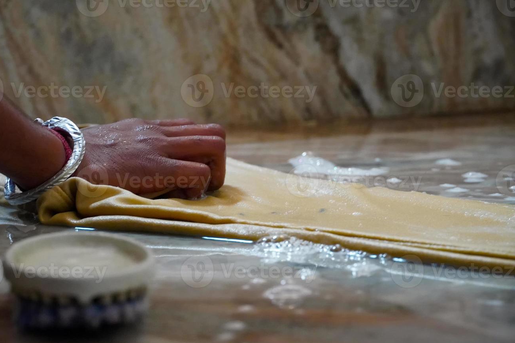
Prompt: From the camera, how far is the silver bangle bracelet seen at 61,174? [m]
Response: around 0.567 metres

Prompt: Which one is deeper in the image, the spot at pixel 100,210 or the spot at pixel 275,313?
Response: the spot at pixel 100,210

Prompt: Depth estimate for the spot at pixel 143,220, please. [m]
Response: around 0.550 metres

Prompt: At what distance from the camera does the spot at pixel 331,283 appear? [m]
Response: around 0.481 metres

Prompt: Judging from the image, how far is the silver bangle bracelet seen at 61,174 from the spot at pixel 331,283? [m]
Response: around 0.192 metres

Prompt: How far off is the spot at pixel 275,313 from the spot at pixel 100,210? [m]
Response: around 0.157 metres

